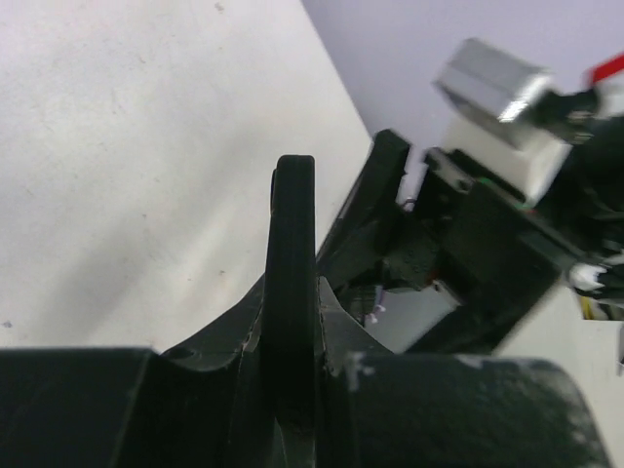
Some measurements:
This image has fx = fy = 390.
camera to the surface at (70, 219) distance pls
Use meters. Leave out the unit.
0.301

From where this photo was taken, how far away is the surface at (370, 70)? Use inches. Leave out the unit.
26.7

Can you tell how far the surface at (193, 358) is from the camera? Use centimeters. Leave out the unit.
6.9

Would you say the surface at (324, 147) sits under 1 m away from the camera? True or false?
true

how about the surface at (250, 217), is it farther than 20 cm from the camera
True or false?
true

